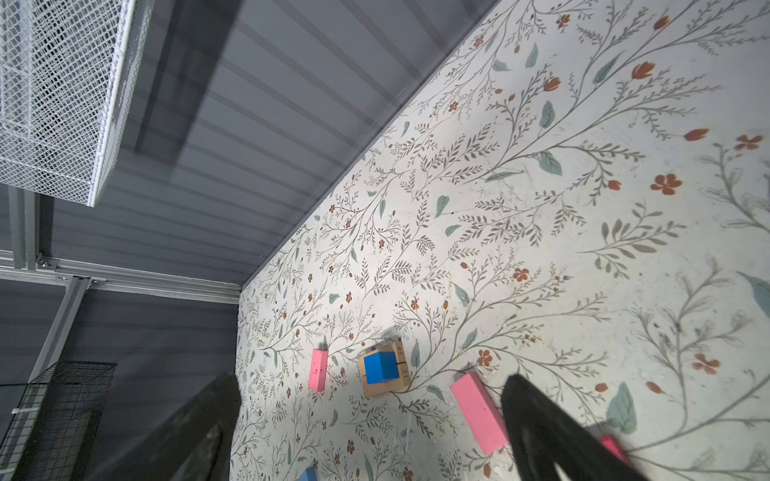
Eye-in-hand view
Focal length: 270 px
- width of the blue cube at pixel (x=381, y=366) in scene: 1.6 in.
